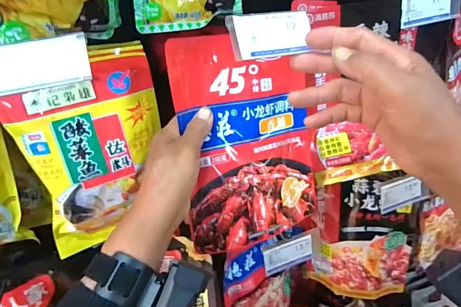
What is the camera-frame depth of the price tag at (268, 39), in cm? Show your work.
Edge pixels: (229, 35), (310, 30)
Physical size across the view ≈ 7.5 cm
Apparent size = √((310 - 229)² + (35 - 30)²) = 81 px
Focal length ≈ 340 px
Distance = focal length × physical size / apparent size = 340 × 7.5 / 81 = 31.5 cm
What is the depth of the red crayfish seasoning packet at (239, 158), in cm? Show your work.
Edge pixels: (211, 34), (243, 246)
Physical size across the view ≈ 26.9 cm
Apparent size = √((243 - 211)² + (246 - 34)²) = 214 px
Distance = focal length × physical size / apparent size = 340 × 26.9 / 214 = 42.7 cm
